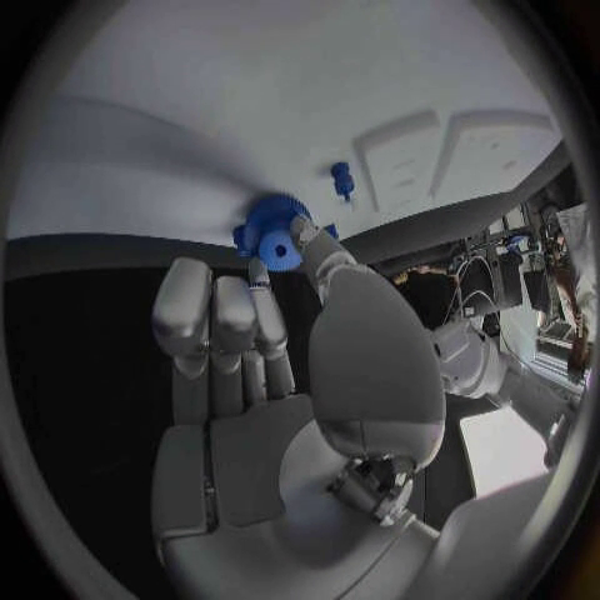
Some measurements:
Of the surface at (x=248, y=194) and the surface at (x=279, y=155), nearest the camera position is the surface at (x=279, y=155).
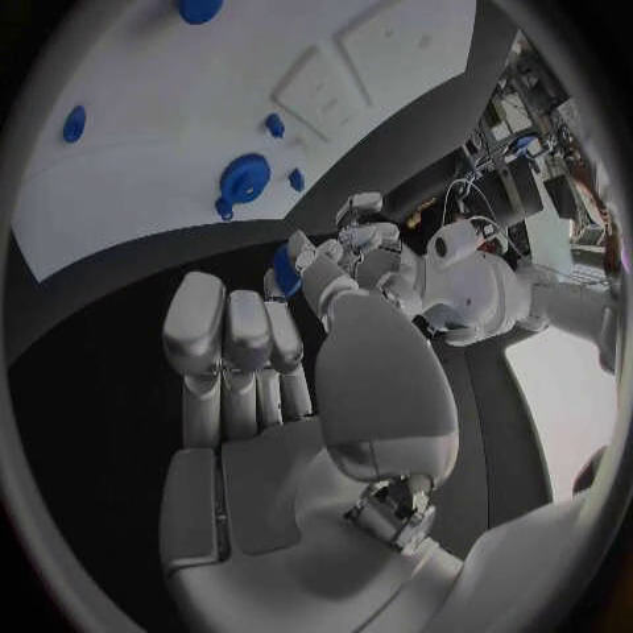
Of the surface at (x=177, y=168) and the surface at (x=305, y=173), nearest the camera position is the surface at (x=177, y=168).
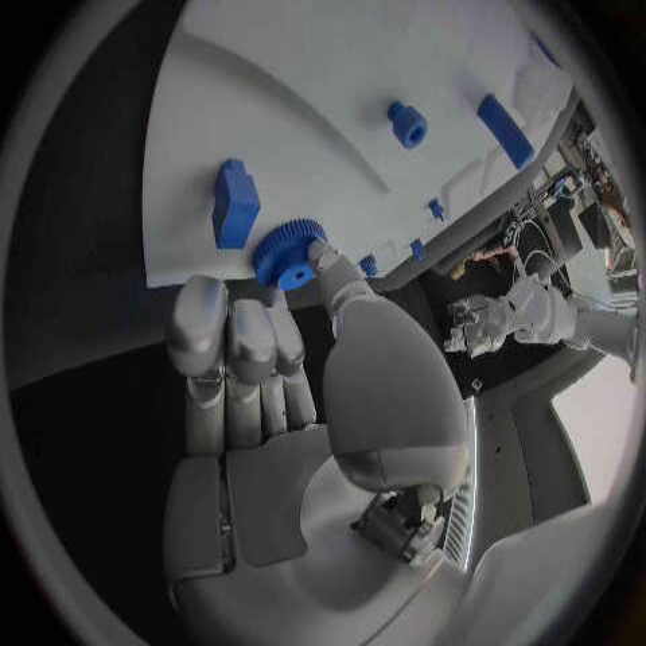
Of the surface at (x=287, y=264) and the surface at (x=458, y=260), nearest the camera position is the surface at (x=287, y=264).
